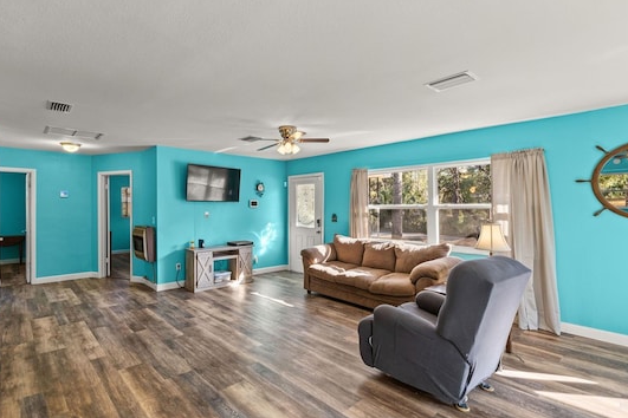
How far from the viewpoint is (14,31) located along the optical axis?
1.79 metres

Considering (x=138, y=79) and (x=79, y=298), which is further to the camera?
(x=79, y=298)

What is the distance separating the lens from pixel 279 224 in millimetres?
7423

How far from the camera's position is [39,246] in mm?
5726

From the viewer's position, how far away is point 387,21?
1.90 metres

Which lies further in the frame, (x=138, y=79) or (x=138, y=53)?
(x=138, y=79)

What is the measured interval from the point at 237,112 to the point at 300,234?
159 inches

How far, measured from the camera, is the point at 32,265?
5674 mm

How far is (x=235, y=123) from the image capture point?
13.3ft

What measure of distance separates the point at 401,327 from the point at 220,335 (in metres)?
2.08

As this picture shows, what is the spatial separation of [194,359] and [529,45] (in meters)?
3.71

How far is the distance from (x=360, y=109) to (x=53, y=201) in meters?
5.95

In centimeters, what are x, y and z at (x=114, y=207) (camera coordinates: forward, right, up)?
(890, -569, 6)

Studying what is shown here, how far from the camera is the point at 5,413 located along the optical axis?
86.7 inches

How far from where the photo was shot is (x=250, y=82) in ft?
8.94

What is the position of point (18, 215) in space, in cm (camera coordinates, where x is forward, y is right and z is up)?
(774, -749, -16)

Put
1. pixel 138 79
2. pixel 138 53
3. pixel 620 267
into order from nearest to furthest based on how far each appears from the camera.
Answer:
pixel 138 53 → pixel 138 79 → pixel 620 267

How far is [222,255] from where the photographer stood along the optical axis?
602cm

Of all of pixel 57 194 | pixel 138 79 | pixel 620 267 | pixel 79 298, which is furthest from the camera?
pixel 57 194

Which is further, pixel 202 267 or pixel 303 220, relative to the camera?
pixel 303 220

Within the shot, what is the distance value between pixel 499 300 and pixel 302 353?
6.08ft

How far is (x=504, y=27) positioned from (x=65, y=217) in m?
7.25

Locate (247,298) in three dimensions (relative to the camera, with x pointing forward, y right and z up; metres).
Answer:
(5.21, -1.07, -1.42)
